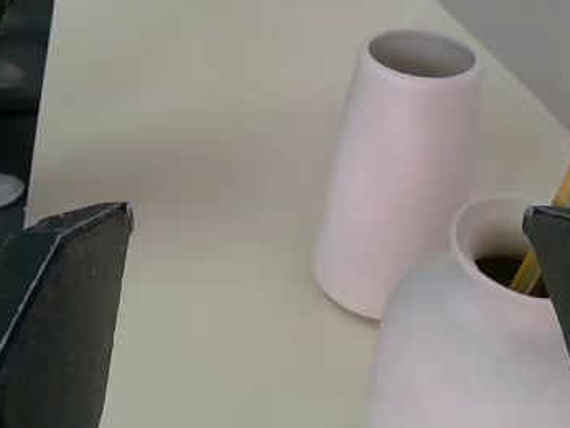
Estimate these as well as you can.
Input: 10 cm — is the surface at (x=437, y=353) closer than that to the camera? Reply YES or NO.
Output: NO
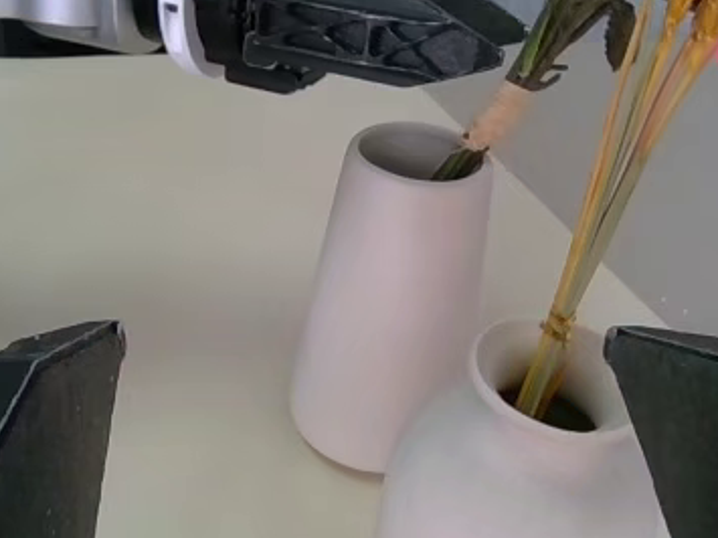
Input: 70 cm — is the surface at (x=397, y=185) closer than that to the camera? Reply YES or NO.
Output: YES
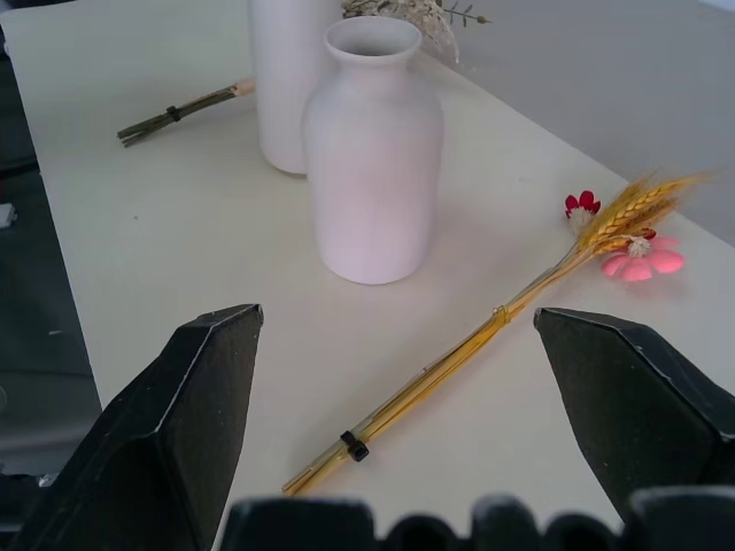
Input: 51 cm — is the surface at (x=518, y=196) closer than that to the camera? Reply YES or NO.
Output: YES
